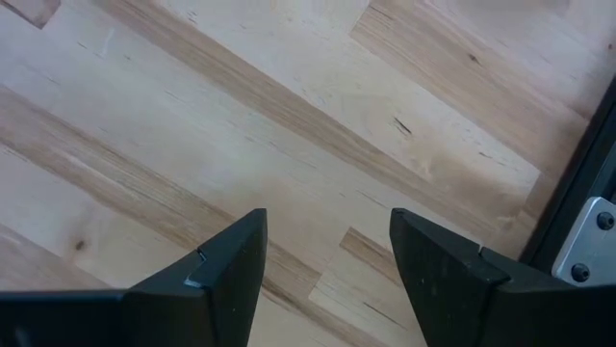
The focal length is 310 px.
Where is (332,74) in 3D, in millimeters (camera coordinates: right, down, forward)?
(14, -54, 171)

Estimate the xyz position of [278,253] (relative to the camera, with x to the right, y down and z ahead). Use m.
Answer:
(-0.015, 0.041, 0.163)

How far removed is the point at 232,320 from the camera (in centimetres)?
6.9

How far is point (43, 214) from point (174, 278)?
0.14 meters

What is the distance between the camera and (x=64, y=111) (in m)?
0.15

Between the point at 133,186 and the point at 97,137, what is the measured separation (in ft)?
0.10

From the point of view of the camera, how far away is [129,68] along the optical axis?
0.515 feet

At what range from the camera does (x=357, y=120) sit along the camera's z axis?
0.563ft

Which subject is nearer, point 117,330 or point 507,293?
point 117,330

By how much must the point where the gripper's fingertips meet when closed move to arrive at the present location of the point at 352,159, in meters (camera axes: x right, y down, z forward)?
(0.014, -0.026, 0.061)

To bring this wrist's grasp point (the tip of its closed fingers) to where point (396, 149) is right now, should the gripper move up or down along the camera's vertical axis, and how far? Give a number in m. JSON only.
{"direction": "up", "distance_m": 0.031}

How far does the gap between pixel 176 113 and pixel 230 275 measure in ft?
0.39

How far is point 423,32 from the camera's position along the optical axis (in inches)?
7.03

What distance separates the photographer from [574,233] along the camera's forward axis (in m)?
0.16

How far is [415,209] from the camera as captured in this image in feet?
0.57

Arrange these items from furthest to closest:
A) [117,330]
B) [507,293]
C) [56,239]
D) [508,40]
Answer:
[508,40] → [56,239] → [507,293] → [117,330]

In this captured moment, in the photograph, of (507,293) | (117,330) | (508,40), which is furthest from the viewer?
(508,40)

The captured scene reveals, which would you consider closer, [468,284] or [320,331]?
[468,284]

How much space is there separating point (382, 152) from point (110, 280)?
0.503ft

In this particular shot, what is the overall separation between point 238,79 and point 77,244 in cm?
11.3

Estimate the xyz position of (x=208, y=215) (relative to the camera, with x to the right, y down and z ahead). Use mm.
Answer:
(-50, 21, 159)

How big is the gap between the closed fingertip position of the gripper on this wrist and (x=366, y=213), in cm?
6.4

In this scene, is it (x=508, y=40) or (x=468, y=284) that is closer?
(x=468, y=284)

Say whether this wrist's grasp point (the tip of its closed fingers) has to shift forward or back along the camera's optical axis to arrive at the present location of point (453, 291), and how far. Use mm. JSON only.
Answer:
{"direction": "back", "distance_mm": 34}

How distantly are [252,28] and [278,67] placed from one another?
0.03m

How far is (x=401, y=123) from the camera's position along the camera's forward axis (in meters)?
0.17

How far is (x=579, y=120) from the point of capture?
0.621 feet
